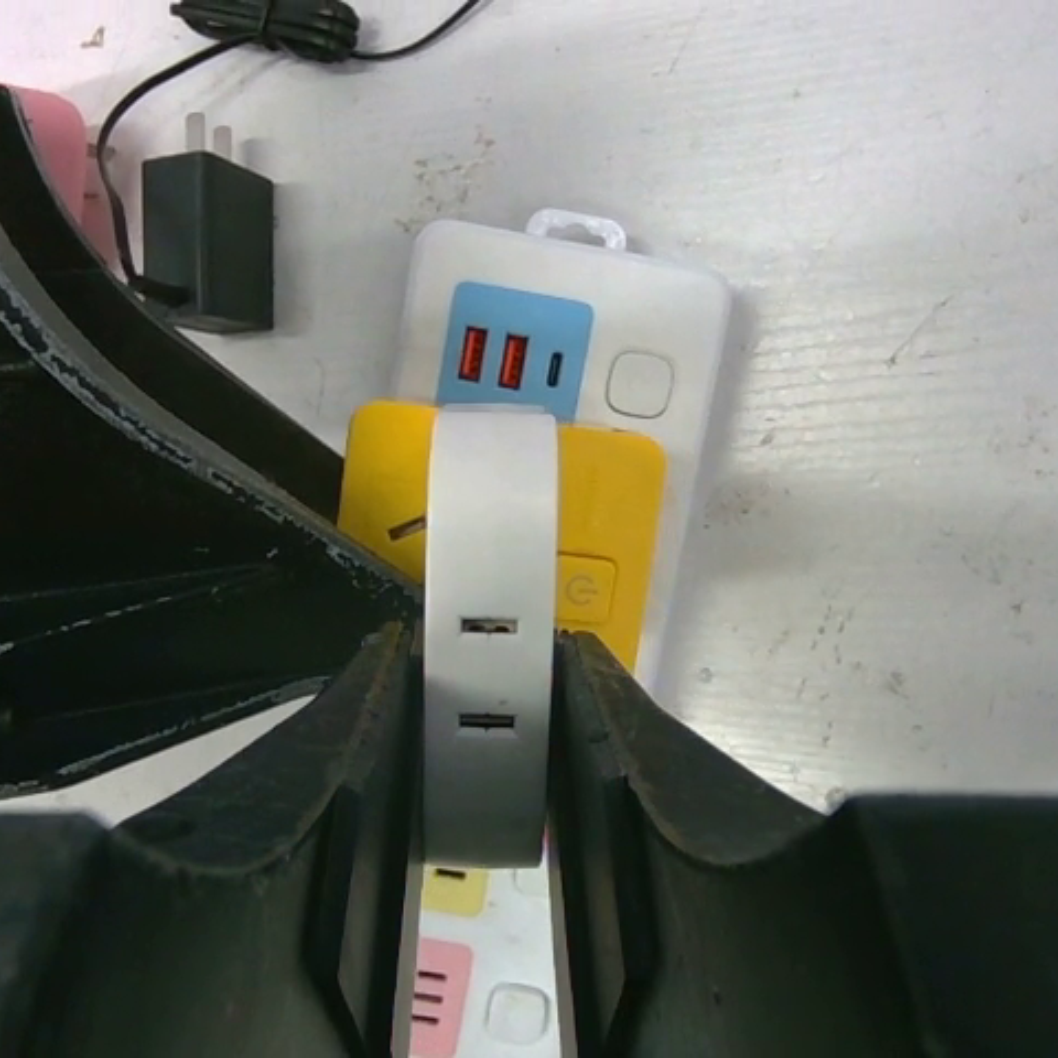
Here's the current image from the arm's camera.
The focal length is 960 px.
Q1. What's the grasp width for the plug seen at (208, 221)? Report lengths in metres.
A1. 0.039 metres.

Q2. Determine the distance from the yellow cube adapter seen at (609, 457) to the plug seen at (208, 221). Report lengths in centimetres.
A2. 16.5 centimetres.

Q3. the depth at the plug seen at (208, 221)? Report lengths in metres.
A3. 0.281 metres.

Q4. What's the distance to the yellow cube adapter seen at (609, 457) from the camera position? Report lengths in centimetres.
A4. 18.1 centimetres.

